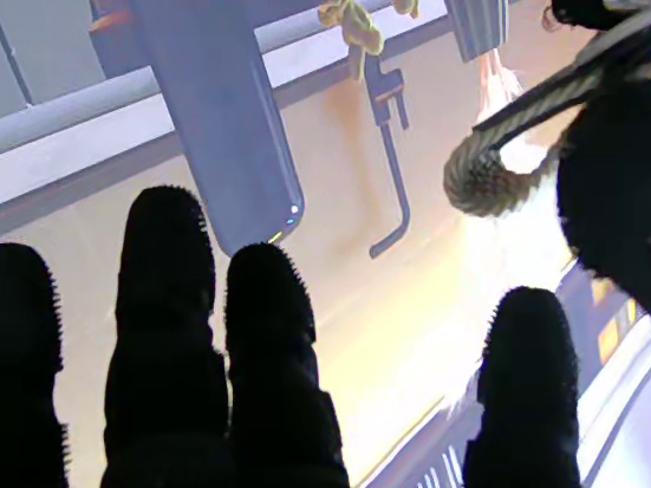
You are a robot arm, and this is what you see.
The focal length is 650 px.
what is distance of the spot at pixel (18, 225) to the camera
(in inches) Roughly is fine.
14
Am I right that the spot at pixel (2, 307) is closer to the camera than the spot at pixel (153, 119), or not?
Yes
Estimate how far from the lens the spot at pixel (45, 111) is. (in inches) Roughly is fine.
14
Is the spot at pixel (50, 219) less than 8.4 inches out from the lens?
No
How far is it from the spot at pixel (50, 219) over to the spot at pixel (372, 0), in inches? Roughly is fine.
13
Not the pixel distance, the real one: how far is the spot at pixel (2, 307) from the spot at pixel (45, 111), in inches? Roughly is fine.
12
Where along the depth axis is the spot at pixel (372, 0), counting from the camera, in inches? Roughly is fine.
21
Please give distance of the spot at pixel (326, 122) from the spot at pixel (18, 225). (in inches) Roughly is fine.
10
